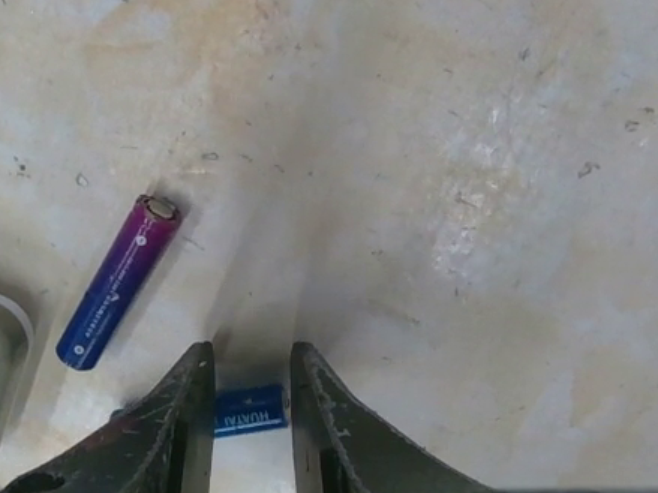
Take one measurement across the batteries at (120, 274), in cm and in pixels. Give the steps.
True size ~ 4.4 cm
Edge pixels: (66, 365), (166, 199)
Size in pixels = sqrt((166 - 66)**2 + (365 - 199)**2) = 194 px
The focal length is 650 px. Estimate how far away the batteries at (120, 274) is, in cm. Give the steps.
Depth = focal length * true size / size in pixels = 650 * 4.4 / 194 = 14.7 cm
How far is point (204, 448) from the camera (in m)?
0.129
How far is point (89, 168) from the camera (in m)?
0.139
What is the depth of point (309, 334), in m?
0.149
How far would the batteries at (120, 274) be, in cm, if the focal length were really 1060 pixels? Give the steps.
Depth = focal length * true size / size in pixels = 1060 * 4.4 / 194 = 24.0 cm
